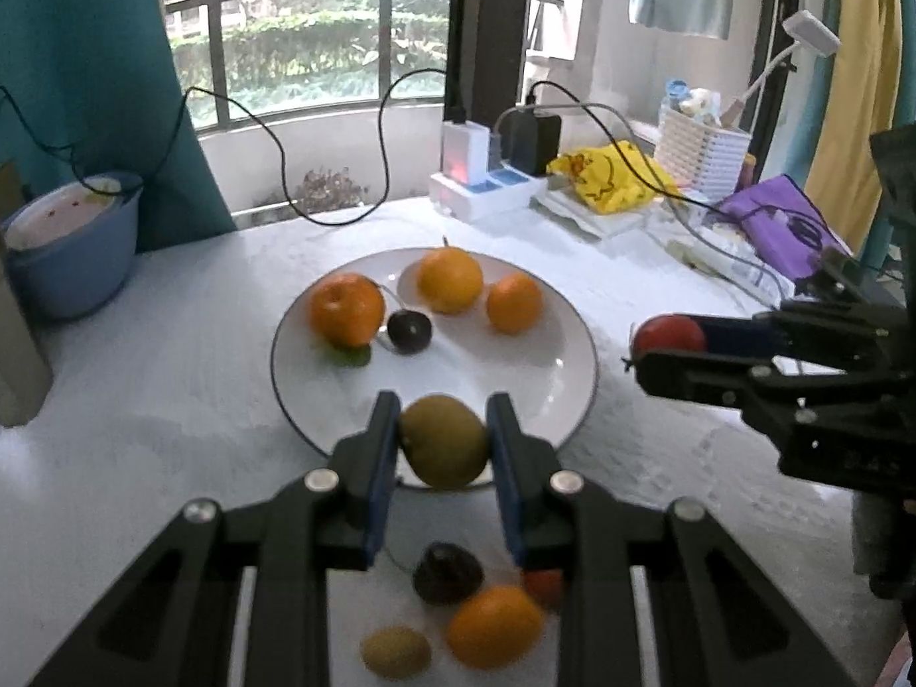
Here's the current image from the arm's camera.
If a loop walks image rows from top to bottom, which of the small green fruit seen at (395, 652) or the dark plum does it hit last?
The small green fruit.

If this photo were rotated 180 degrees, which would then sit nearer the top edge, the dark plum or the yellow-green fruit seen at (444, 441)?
The yellow-green fruit.

